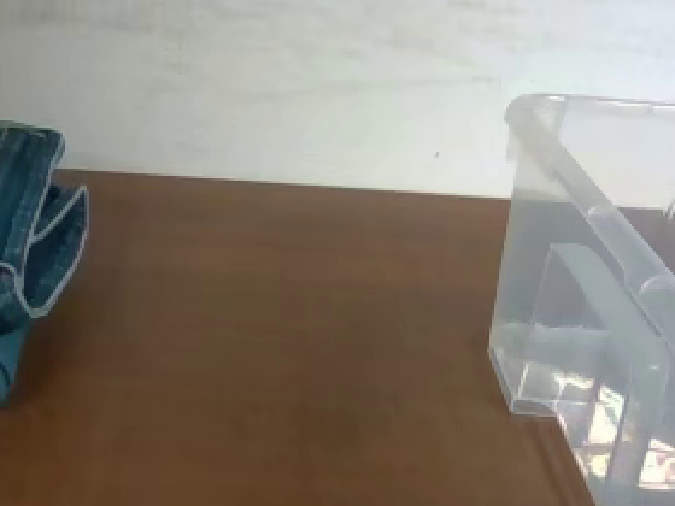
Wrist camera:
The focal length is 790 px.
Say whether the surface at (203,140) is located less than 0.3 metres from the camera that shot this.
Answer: no
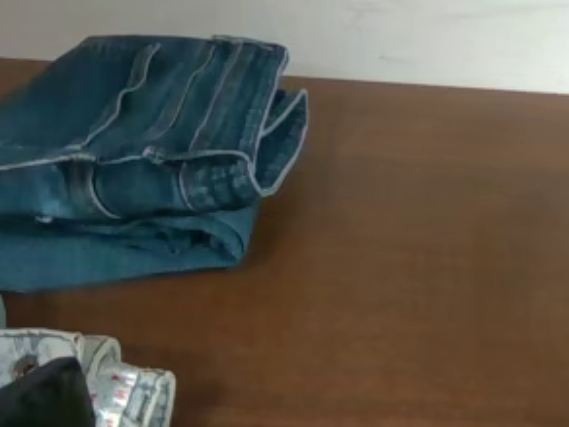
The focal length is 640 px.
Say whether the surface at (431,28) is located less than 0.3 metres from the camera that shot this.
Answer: no
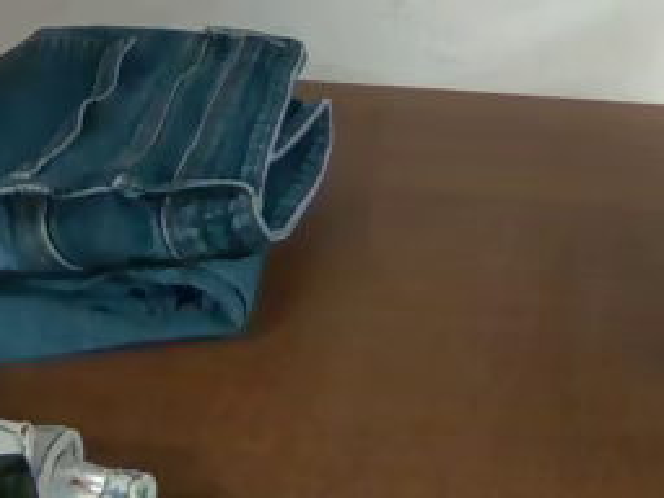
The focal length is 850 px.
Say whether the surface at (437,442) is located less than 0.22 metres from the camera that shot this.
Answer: no
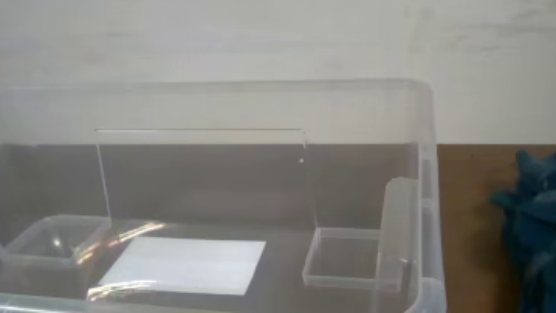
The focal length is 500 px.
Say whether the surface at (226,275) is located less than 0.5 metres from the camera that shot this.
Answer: yes
